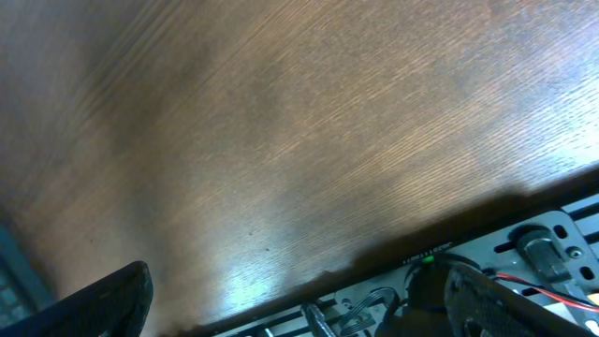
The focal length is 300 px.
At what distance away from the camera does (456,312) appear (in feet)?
0.291

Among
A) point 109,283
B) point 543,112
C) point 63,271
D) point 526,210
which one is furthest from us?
point 63,271

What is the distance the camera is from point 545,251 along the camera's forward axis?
0.710 ft

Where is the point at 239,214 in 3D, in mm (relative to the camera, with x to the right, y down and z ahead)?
(-66, 54, 346)

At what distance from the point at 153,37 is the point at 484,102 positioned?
327mm

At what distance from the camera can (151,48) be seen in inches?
13.01

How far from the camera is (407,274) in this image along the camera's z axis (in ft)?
0.867

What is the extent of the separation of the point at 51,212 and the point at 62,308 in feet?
1.808

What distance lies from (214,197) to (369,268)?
0.187 meters

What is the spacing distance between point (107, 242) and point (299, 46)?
1.337ft

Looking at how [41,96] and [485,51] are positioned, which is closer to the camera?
[485,51]

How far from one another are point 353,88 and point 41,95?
438 mm

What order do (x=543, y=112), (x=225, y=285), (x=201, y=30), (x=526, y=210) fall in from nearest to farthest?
1. (x=543, y=112)
2. (x=526, y=210)
3. (x=201, y=30)
4. (x=225, y=285)

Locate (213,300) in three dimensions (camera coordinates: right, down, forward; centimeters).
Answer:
(-11.0, 17.5, 40.0)

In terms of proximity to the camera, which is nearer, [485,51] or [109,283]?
[109,283]

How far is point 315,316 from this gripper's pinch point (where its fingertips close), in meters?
0.259

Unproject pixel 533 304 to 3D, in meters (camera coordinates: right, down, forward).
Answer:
(0.053, 0.031, 0.067)

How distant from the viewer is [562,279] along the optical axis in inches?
8.54

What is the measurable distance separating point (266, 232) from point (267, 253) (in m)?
0.026

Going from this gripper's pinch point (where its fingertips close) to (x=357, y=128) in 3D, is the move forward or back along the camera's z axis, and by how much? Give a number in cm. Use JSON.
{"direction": "forward", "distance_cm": 17.6}

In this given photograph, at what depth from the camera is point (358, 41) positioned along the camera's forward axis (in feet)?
0.826

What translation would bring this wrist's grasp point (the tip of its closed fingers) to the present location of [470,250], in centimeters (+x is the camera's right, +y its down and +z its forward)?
(13.7, 3.1, 14.3)

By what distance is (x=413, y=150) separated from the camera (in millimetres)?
259

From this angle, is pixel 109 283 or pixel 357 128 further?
pixel 357 128

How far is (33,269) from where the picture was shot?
55.9 centimetres

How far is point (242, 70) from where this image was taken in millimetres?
297

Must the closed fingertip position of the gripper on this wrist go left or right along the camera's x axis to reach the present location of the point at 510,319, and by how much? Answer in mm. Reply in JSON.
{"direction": "right", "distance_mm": 48}
